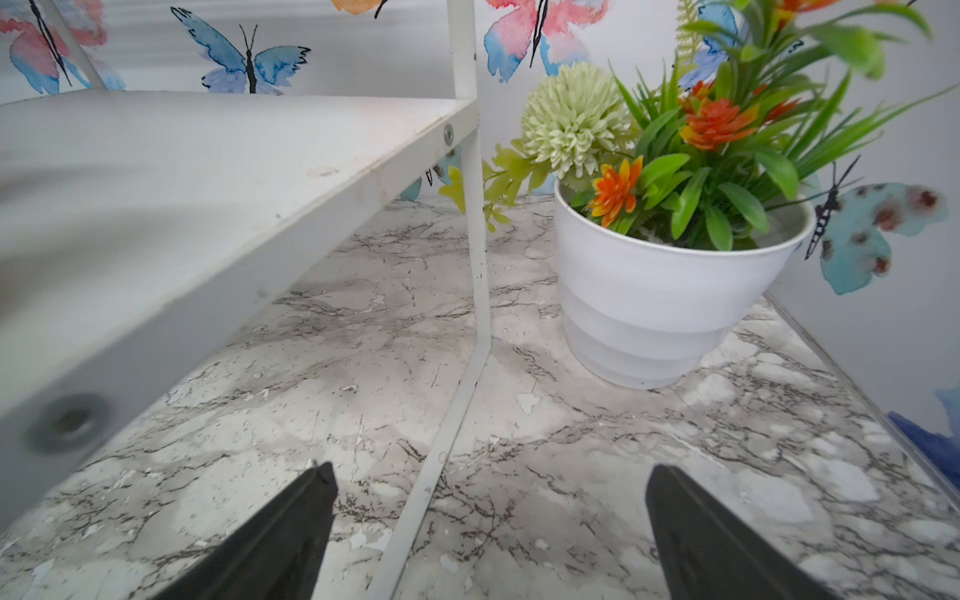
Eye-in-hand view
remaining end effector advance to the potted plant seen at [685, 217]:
9.1 cm
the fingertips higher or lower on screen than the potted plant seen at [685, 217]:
lower
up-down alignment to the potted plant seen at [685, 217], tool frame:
up 5.0 cm
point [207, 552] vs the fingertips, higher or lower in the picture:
lower
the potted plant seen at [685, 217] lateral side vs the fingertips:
right
